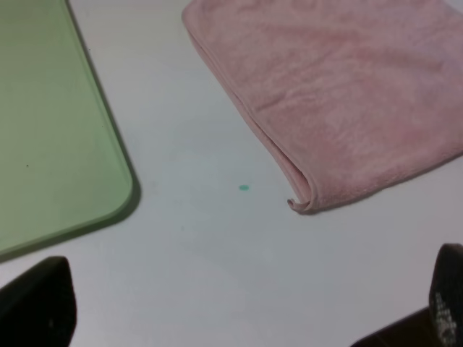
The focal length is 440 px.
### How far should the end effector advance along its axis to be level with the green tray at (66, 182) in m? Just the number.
0.264

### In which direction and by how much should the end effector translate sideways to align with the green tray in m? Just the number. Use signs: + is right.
-0.154

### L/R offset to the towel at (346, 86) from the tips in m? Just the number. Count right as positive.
0.121

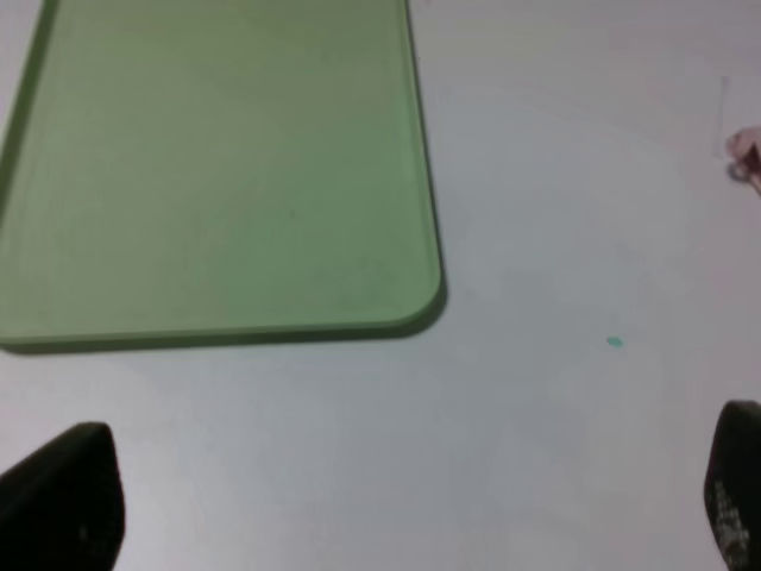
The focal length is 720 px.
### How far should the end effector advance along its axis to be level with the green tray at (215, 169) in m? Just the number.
0.346

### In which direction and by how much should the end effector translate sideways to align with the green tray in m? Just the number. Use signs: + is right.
-0.108

